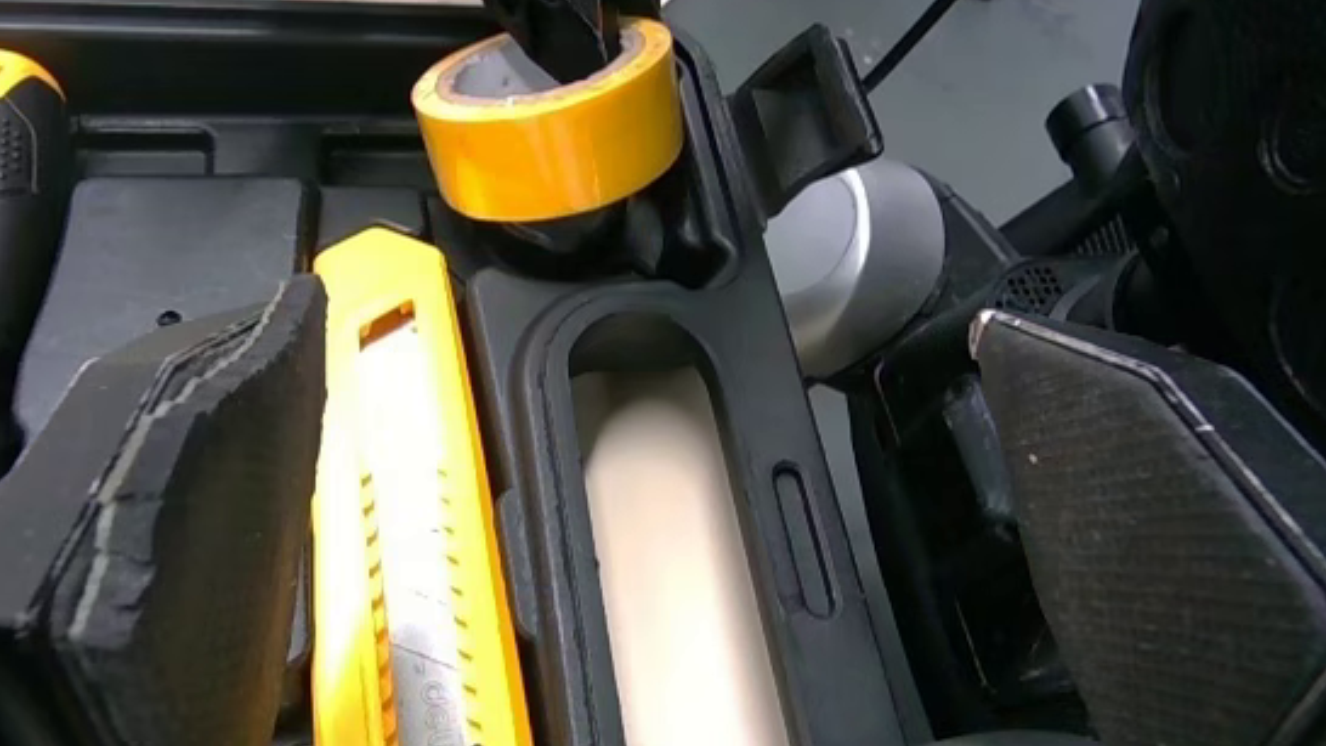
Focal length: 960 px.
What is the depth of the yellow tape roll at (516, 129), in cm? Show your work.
Real span ≈ 4.8 cm
Edge pixels: (426, 145), (680, 101)
Apparent span = √((680 − 426)² + (145 − 101)²) = 258 px
Depth = focal length × real span / apparent span = 960 × 4.8 / 258 = 17.9 cm
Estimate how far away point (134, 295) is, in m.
0.168
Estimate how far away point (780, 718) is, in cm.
14.6
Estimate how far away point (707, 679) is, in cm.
14.9
